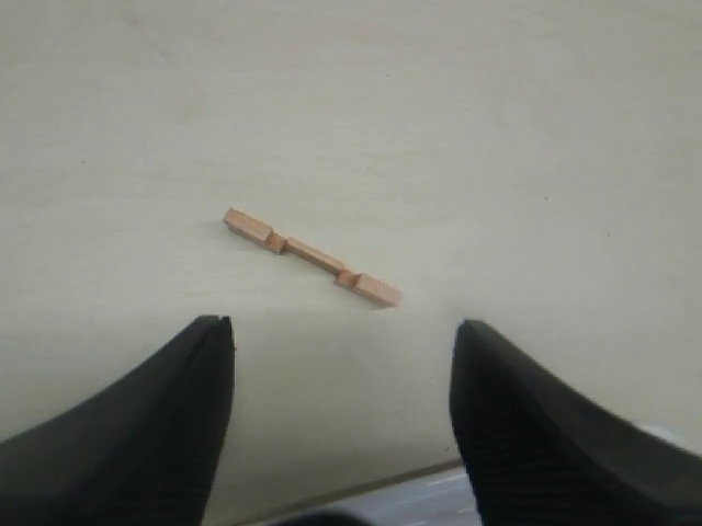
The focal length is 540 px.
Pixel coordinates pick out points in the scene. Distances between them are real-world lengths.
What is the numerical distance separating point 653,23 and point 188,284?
0.26m

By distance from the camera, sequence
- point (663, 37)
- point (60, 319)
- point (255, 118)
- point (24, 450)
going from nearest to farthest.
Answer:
1. point (24, 450)
2. point (60, 319)
3. point (255, 118)
4. point (663, 37)

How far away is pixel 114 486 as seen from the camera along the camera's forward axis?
0.201 feet

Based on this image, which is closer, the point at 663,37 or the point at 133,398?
the point at 133,398

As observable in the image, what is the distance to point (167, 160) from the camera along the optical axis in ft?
0.76

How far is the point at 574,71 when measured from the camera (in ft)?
0.86

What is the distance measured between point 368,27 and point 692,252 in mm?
184

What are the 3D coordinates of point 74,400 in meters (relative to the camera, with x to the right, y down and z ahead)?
(-0.105, 0.062, 0.209)

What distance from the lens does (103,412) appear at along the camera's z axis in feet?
0.25

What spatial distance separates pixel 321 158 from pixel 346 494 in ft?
0.46

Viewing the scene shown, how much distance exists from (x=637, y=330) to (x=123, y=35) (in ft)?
0.86

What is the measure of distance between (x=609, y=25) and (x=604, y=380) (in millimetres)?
171

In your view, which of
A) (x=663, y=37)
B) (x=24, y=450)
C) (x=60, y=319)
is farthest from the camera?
(x=663, y=37)

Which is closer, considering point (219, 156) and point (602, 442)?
point (602, 442)

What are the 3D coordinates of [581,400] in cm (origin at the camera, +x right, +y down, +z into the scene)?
(3.6, 2.5, 8.4)

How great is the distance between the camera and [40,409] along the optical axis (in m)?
0.21

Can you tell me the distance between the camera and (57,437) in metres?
0.07

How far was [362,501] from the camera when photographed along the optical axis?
0.21 meters

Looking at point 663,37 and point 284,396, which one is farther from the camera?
point 663,37

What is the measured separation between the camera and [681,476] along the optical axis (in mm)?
60

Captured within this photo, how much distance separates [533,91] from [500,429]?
0.674 ft

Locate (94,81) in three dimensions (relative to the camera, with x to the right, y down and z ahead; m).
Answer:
(-0.109, -0.068, 0.234)

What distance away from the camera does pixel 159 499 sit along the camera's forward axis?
0.254ft
